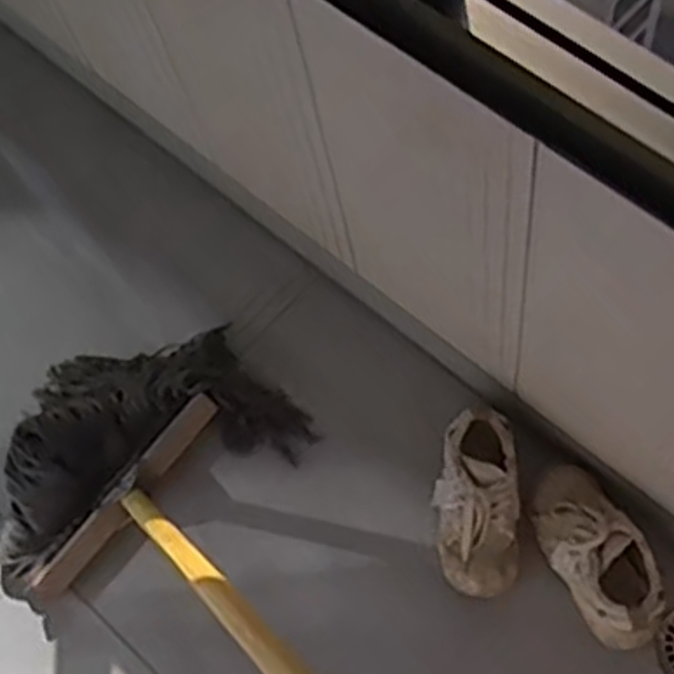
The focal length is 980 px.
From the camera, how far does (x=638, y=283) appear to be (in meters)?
0.897

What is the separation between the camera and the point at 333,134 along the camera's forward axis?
1.166m

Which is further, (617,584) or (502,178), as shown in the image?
(617,584)

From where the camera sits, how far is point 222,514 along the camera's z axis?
4.908 ft

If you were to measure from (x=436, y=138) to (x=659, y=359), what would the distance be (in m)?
0.317

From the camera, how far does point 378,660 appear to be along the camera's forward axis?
4.731ft

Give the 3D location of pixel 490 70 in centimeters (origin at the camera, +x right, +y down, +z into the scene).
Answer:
(13.1, -22.7, 83.3)

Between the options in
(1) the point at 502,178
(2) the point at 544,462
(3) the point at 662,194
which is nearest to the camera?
(3) the point at 662,194

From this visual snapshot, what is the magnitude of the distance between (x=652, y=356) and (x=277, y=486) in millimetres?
696

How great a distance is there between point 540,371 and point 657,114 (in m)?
0.524

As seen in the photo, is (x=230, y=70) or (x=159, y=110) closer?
(x=230, y=70)

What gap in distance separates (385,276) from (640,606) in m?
0.582

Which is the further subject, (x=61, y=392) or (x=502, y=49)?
(x=61, y=392)

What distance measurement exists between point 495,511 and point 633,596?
21.2cm

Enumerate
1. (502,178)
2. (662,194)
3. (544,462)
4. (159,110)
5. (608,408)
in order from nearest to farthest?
1. (662,194)
2. (502,178)
3. (608,408)
4. (544,462)
5. (159,110)

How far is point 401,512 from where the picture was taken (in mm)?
1444

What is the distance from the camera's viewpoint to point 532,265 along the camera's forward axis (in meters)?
1.040

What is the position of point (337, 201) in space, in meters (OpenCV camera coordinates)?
(0.001, -0.188, 1.367)

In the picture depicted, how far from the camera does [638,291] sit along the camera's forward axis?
2.984 feet

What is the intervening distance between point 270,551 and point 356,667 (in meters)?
0.216

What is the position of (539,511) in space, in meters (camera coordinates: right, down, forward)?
(0.288, 0.248, 1.372)

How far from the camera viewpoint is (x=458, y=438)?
4.568 ft

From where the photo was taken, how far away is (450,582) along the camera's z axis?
1.374 metres
